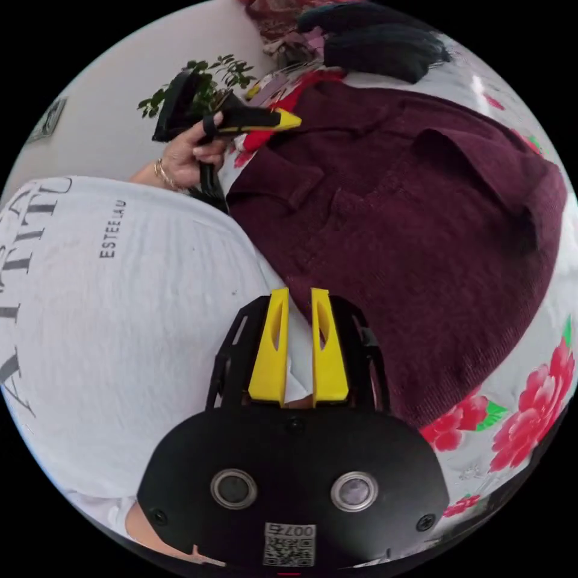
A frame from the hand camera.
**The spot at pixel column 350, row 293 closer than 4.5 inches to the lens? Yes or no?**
no

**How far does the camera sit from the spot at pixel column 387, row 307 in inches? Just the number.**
7.5

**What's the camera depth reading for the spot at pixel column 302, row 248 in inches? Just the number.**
11.4

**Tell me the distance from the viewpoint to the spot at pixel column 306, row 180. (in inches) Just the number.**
11.5

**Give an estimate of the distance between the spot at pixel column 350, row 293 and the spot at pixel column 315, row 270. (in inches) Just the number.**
2.6

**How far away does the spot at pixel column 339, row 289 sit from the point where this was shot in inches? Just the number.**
9.2

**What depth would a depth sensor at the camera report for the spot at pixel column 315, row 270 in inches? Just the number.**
10.3

